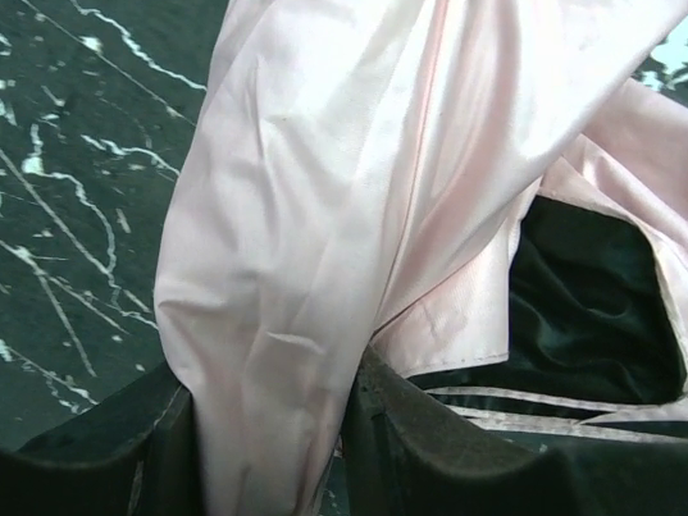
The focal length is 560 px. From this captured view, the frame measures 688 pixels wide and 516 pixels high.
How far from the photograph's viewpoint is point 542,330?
0.158m

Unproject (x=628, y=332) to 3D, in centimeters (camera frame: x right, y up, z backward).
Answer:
(7.7, -2.0, -15.8)

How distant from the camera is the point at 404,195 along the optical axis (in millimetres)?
108

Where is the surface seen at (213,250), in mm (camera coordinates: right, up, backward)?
(-24, 1, -98)

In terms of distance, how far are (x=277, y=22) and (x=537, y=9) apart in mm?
56

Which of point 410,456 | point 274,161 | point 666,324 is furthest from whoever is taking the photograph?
point 666,324

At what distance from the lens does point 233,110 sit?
0.333ft

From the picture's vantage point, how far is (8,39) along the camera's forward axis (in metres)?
0.154

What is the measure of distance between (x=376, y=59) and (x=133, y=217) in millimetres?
91

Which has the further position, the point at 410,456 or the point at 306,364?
the point at 306,364

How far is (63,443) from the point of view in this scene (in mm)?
72

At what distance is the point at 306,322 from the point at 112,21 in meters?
0.114

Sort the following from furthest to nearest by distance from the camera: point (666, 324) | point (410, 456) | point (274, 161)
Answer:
point (666, 324) > point (274, 161) > point (410, 456)

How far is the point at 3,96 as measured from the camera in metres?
0.155

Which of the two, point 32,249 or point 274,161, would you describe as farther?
point 32,249

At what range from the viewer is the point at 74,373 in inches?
6.37

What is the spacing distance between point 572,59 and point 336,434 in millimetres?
92

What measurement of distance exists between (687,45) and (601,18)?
58 mm

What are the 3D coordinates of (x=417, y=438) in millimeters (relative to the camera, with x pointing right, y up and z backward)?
(10, -26, -79)

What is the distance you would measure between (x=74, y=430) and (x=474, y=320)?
3.78 inches

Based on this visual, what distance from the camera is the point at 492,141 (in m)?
0.119

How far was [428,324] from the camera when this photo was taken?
139 mm
